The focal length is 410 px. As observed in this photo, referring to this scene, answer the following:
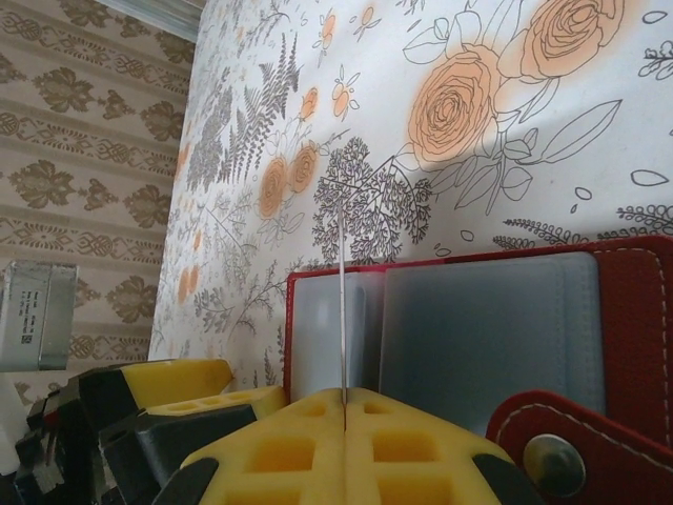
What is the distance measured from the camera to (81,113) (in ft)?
1.927

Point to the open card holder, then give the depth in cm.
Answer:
[631, 316], 7.9 cm

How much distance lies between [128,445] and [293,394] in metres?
0.067

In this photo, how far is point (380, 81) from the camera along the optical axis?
6.98 inches

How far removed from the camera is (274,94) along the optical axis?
28.6 centimetres

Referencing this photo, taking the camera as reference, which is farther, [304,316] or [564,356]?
[304,316]

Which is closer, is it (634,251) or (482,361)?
(634,251)

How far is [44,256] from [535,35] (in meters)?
0.625

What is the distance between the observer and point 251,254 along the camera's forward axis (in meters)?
0.274

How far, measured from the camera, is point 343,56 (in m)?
0.210

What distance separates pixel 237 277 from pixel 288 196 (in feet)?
0.275

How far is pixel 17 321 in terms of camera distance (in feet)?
0.509

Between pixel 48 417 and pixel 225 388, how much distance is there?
4.43 inches

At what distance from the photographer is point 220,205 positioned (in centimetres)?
35.7

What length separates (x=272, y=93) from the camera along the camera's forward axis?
0.955 ft

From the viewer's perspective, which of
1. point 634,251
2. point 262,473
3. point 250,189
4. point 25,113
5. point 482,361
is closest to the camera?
point 262,473

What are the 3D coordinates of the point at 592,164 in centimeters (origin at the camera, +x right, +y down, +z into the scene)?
(6.0, -2.1, 9.6)

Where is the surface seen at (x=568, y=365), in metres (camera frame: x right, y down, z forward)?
(0.047, 0.023, 0.084)
